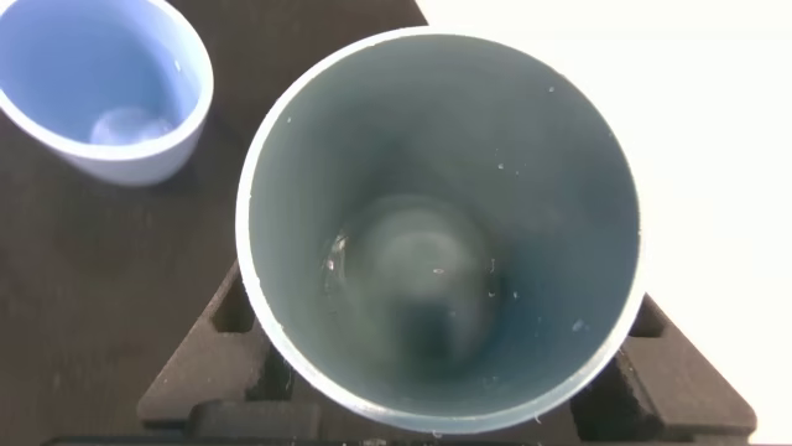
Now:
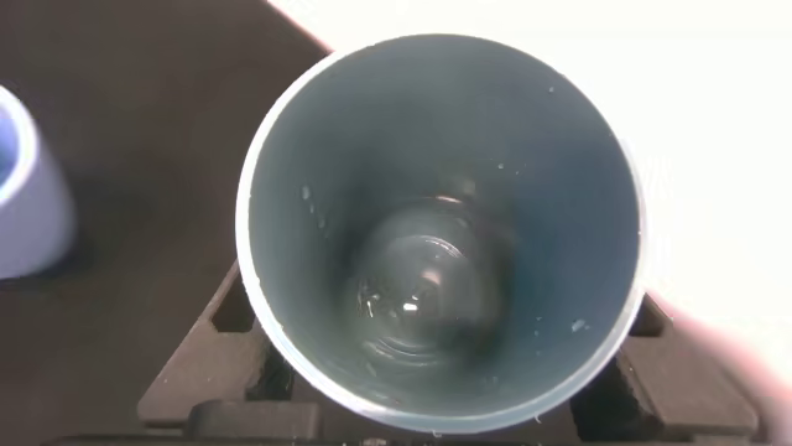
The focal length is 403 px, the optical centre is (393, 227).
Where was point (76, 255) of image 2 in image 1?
[176, 181]
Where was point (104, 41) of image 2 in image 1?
out of view
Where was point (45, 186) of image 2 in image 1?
[197, 134]
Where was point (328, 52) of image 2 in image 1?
hidden
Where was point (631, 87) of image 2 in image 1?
[715, 214]
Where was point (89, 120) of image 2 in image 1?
[227, 61]
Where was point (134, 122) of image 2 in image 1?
[263, 75]
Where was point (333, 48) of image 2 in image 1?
hidden
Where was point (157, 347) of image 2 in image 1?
[214, 289]
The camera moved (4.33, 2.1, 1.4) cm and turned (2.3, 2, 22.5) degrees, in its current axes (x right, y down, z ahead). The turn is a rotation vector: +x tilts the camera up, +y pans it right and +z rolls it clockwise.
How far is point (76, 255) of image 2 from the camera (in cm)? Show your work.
Match in image 1: (176, 181)
Lens distortion: small
Corrected for the turn = (176, 181) rotated by (-2.3, -2, -22.5) degrees = (160, 287)
Shift in x = 160 - 76 = 84 px
Pixels from centre = 160 - 393 = -233 px
Depth = (focal length × move right - pixels from centre × move ahead) / shift = (403 × 4.33 - (-233) × 1.4) / 84 = (1744.99 - (-326.2)) / 84 = 2071.19 / 84 = 24.7 cm
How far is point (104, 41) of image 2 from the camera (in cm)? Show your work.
Match in image 1: out of view, so can't triangulate
Estimated depth ≈ 29.0 cm
